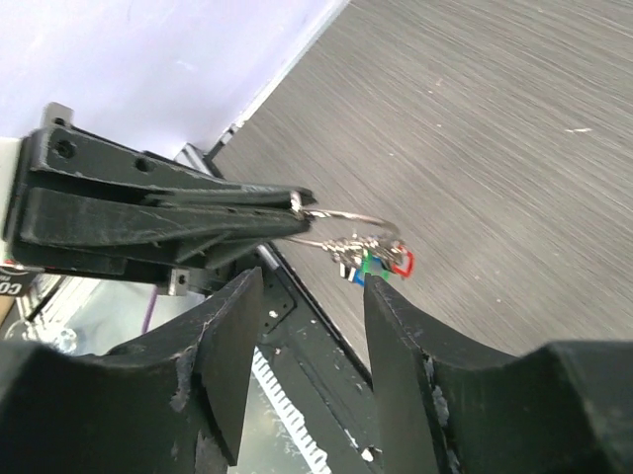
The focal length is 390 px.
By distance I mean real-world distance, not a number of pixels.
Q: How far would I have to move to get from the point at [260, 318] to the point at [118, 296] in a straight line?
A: 35.5 cm
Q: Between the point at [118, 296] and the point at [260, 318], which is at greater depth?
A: the point at [118, 296]
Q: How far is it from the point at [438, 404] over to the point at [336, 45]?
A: 67.2 cm
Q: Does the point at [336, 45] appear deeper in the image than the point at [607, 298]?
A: yes
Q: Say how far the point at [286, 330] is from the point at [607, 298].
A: 38.0 cm
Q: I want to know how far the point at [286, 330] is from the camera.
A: 54.8 cm
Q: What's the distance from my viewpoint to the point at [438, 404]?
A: 6.1 cm
